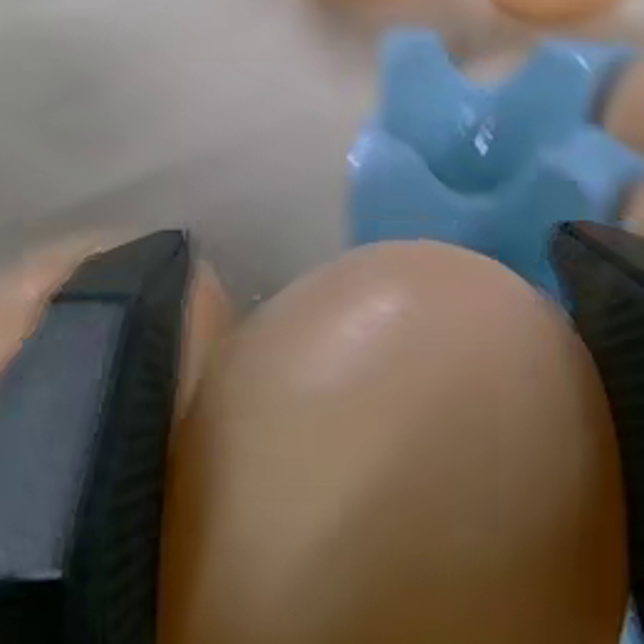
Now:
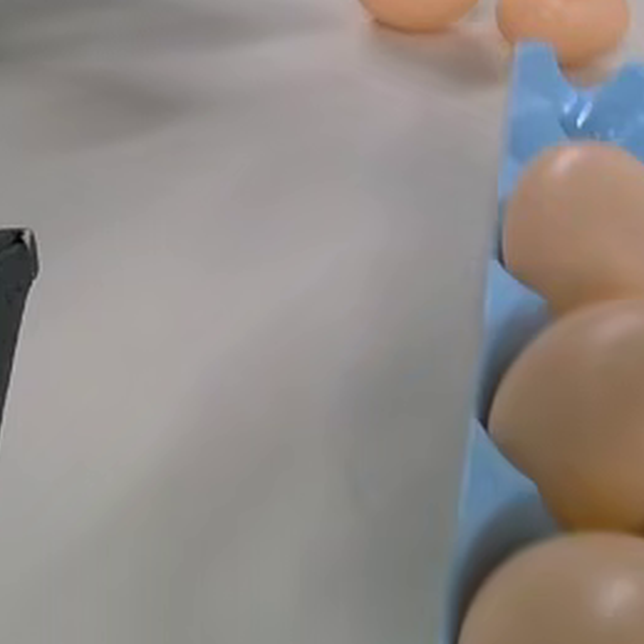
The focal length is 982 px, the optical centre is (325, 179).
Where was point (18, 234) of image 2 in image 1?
on the gripper
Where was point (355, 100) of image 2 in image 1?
[284, 104]
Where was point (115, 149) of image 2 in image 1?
out of view
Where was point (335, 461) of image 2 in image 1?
out of view
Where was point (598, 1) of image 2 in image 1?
out of view
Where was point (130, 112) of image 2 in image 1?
out of view
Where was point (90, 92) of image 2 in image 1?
out of view
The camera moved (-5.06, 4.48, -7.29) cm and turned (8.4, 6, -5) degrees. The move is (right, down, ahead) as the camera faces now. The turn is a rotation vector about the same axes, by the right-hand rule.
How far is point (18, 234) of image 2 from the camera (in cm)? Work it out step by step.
Same point in image 1: it moves with the camera, so can't triangulate
Depth ~ 10.2 cm
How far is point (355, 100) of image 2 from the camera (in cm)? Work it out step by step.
Same point in image 1: (284, 104)
Lens distortion: small
Corrected for the turn = (284, 104) rotated by (-8.4, -6, 5) degrees = (181, 240)
Parallax in x = 181 - 355 = -174 px
Pixels from centre = 181 - 325 = -144 px
Depth = (focal length * move right - pixels from centre * move ahead) / parallax = (982 * (-5.06) - (-144) * (-7.29)) / (-174) = (-4968.92 - 1049.76) / (-174) = -6018.68 / (-174) = 34.6 cm
